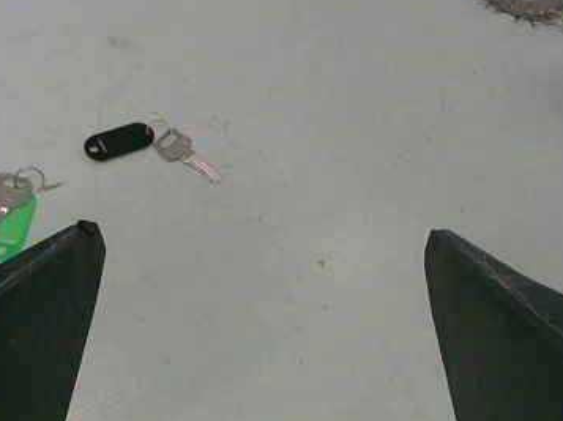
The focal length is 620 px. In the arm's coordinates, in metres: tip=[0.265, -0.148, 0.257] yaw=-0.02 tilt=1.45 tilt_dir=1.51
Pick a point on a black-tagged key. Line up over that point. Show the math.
Black-tagged key: pixel (134, 137)
Spot straight below the gripper: (142, 418)
Gap right in the picture: about -0.030 m
Gap up in the picture: about 0.178 m
Picture right, in the arm's axes = (cos(yaw), sin(yaw)) = (cos(-0.02), sin(-0.02)) = (1.000, -0.020)
Picture up, in the arm's axes = (-sin(yaw), cos(yaw)) = (0.020, 1.000)
Move = gap right * picture right + gap up * picture up = -0.030 * (1.000, -0.020) + 0.178 * (0.020, 1.000) = (-0.026, 0.179) m
New position = tip + move = (0.265, -0.148) + (-0.026, 0.179) = (0.239, 0.031) m
Distance to move = sqrt((-0.026)^2 + 0.179^2) = 0.181 m
Already lined up (within 0.02 m)? 0.181 >= 0.02, so no
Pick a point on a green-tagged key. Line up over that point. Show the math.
Green-tagged key: pixel (2, 242)
Spot straight below the gripper: (142, 418)
Gap right in the picture: about -0.096 m
Gap up in the picture: about 0.092 m
Picture right, in the arm's axes = (cos(yaw), sin(yaw)) = (cos(-0.02), sin(-0.02)) = (1.000, -0.020)
Picture up, in the arm's axes = (-sin(yaw), cos(yaw)) = (0.020, 1.000)
Move = gap right * picture right + gap up * picture up = -0.096 * (1.000, -0.020) + 0.092 * (0.020, 1.000) = (-0.094, 0.094) m
New position = tip + move = (0.265, -0.148) + (-0.094, 0.094) = (0.171, -0.054) m
Distance to move = sqrt((-0.094)^2 + 0.094^2) = 0.133 m
Already lined up (within 0.02 m)? 0.133 >= 0.02, so no
